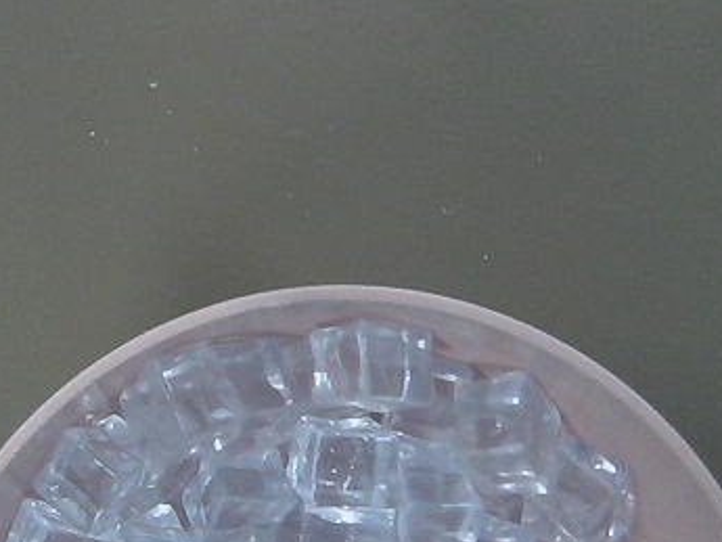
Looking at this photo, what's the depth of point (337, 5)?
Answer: about 31.9 cm
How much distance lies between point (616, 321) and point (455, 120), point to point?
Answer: about 8.4 cm
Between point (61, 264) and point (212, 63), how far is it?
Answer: about 8.1 cm
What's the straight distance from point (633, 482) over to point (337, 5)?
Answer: about 17.2 cm
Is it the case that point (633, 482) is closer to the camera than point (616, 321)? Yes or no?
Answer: yes
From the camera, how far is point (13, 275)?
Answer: about 30.3 cm
